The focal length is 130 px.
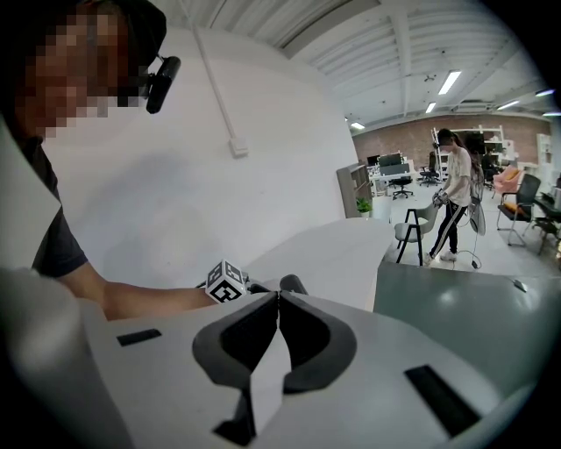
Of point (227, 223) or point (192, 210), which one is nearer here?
point (192, 210)

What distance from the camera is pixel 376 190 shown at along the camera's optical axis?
3.530 metres

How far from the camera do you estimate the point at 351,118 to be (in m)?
3.279

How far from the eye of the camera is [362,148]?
447.8 cm

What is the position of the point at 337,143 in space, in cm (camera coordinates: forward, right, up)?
(141.6, 70.5, 99.8)

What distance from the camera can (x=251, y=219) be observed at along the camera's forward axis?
0.766 meters

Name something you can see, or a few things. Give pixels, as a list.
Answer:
- person (457, 193)

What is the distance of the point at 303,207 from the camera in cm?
105.2

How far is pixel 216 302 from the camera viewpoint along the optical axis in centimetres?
27.2

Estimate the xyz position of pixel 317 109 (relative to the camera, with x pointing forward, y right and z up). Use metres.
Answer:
(1.169, 0.420, 1.275)

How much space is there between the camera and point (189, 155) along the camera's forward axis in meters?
0.533

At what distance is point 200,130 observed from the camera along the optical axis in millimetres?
544

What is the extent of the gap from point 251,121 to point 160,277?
3.313ft

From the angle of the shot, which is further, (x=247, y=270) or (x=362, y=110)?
(x=362, y=110)

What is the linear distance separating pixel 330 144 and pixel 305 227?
103.4 centimetres

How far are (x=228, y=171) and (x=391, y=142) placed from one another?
6192 millimetres

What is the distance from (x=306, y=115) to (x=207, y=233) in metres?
1.322
